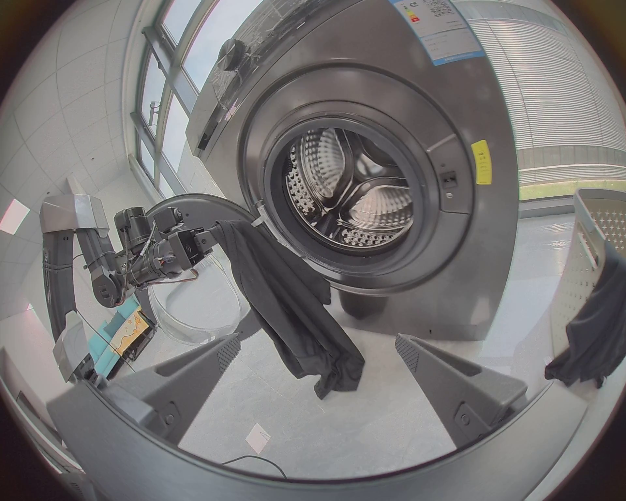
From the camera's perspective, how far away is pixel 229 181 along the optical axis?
378mm

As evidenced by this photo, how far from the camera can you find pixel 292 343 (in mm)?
312

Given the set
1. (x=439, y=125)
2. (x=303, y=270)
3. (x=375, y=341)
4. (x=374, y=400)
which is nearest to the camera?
(x=439, y=125)

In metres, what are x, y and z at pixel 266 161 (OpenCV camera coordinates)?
(-0.090, -0.170, 0.296)

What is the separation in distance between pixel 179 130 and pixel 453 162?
87.74 inches

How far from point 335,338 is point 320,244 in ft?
0.78

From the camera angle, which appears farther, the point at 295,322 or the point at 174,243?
the point at 295,322

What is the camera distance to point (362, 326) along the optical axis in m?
0.55

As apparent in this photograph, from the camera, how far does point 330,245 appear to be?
45.1 centimetres

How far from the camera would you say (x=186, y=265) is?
18.6 centimetres

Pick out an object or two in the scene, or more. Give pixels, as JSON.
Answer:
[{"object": "small white scrap", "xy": [257, 437]}]

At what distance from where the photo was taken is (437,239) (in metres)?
0.24

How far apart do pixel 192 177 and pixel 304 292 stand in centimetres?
219.9

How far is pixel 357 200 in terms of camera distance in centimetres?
57.6

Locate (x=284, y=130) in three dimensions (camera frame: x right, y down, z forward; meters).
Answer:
(-0.047, -0.194, 0.238)

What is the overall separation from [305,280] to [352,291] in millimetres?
176

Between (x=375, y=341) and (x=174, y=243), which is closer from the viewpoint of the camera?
(x=174, y=243)

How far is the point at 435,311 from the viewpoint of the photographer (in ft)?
1.07
